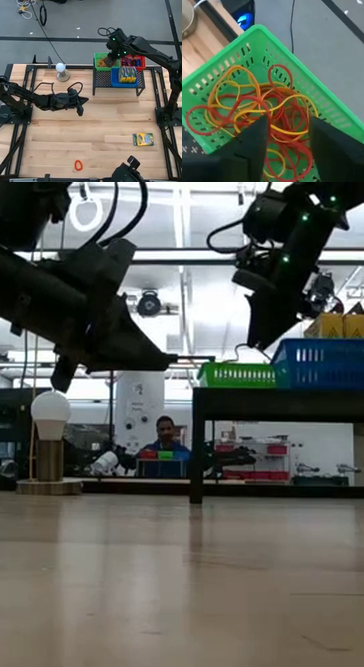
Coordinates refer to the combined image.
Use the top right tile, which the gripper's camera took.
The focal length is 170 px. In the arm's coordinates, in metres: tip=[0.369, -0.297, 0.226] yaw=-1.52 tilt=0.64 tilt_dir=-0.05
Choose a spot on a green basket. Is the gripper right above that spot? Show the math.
Green basket: at (196, 83)
Spot straight below the gripper: (280, 130)
Gap right in the picture ≈ -0.080 m
Gap up in the picture ≈ 0.040 m
Picture right, in the arm's axes = (cos(yaw), sin(yaw)) = (cos(-1.52), sin(-1.52)) = (0.051, -0.999)
Picture up, in the arm's axes = (-sin(yaw), cos(yaw)) = (0.999, 0.051)
Move = gap right * picture right + gap up * picture up = -0.080 * (0.051, -0.999) + 0.040 * (0.999, 0.051) = (0.036, 0.082) m
Goal = tip + move = (0.369, -0.297) + (0.036, 0.082) = (0.405, -0.215) m
Length of the move = sqrt(0.036^2 + 0.082^2) = 0.090 m
Lined up (within 0.02 m)? 0.090 >= 0.02, so no
